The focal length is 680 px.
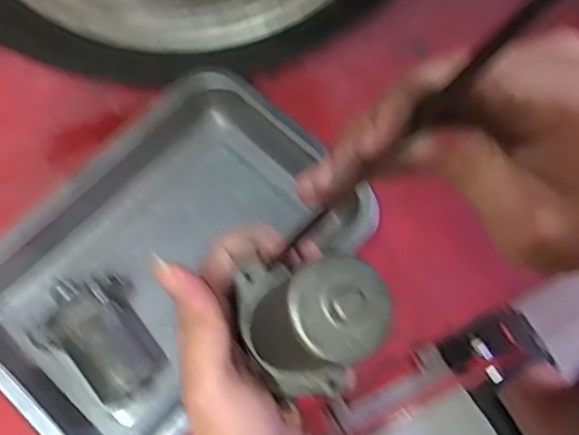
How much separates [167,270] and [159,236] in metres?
0.305

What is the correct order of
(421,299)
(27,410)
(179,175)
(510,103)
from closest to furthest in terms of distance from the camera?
1. (510,103)
2. (27,410)
3. (421,299)
4. (179,175)

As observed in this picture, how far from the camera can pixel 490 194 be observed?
0.811ft

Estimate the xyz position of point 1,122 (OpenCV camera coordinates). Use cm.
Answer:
(-26.2, -8.7, 61.6)

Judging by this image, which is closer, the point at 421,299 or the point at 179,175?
the point at 421,299

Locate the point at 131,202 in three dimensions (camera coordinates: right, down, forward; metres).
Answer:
(-0.140, -0.014, 0.598)

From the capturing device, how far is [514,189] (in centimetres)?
24.4

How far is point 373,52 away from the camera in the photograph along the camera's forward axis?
2.148ft

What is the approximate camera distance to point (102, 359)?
500 mm

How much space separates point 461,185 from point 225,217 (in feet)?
1.195

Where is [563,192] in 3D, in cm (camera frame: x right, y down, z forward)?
(9.6, -0.9, 24.0)

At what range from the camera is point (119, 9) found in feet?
1.785

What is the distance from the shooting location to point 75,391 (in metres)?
0.533

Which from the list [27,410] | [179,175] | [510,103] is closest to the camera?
[510,103]

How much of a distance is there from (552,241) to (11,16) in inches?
16.65

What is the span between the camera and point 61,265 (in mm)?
571

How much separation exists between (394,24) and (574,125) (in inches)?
17.50

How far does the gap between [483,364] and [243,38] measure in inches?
16.57

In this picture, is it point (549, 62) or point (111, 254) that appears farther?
point (111, 254)

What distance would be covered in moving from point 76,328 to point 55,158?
0.183 meters

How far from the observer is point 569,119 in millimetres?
225

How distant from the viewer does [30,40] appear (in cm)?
52.5

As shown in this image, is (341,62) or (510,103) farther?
(341,62)
